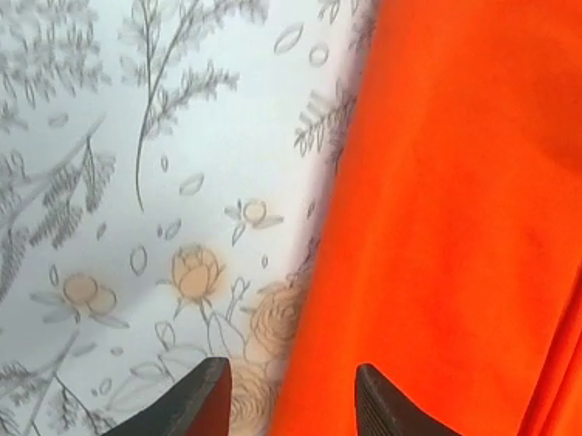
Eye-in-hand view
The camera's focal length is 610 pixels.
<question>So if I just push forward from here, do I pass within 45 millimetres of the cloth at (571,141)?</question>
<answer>No.</answer>
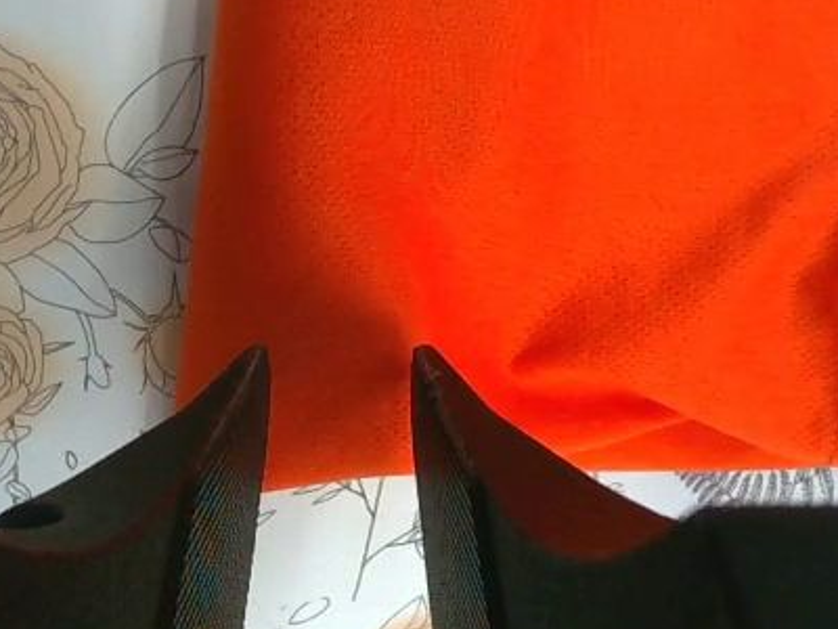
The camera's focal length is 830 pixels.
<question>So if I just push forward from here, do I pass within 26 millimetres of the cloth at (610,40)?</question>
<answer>No.</answer>
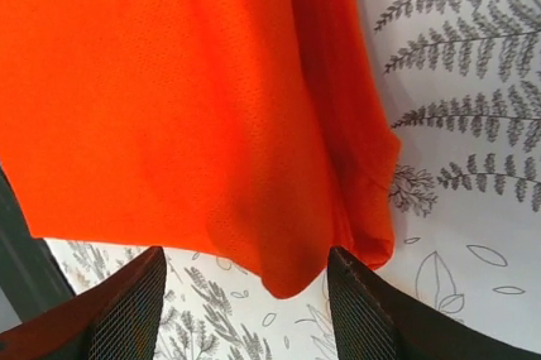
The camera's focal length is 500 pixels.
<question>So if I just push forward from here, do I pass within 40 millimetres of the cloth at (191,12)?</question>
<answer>No.</answer>
